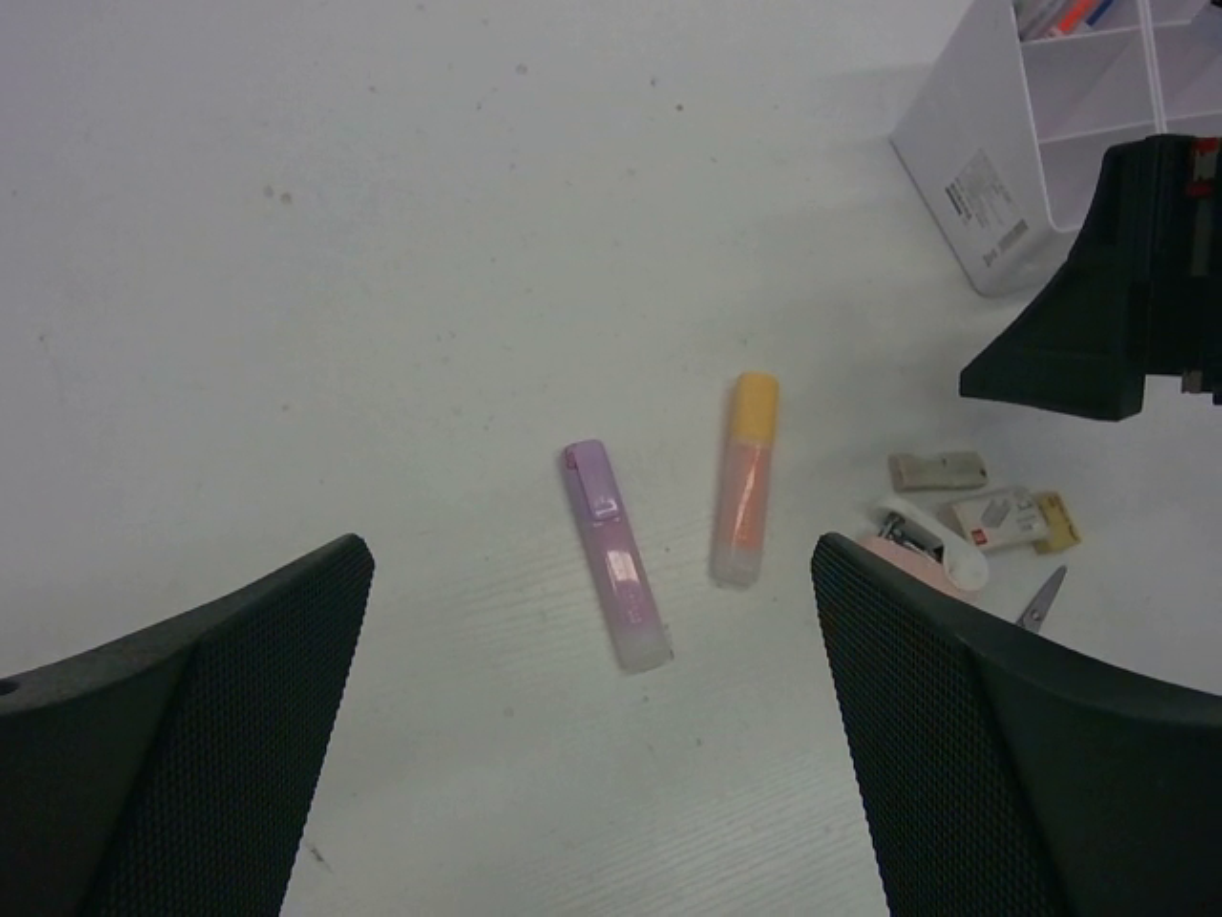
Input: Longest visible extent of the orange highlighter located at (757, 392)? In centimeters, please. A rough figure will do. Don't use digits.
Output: Twelve centimetres
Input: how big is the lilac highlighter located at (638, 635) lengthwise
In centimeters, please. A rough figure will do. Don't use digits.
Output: Twelve centimetres
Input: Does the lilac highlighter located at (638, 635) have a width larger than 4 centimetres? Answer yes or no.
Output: No
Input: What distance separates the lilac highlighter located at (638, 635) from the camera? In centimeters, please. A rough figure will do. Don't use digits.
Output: Thirty-six centimetres
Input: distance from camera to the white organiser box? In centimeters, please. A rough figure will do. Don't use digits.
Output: Forty-three centimetres
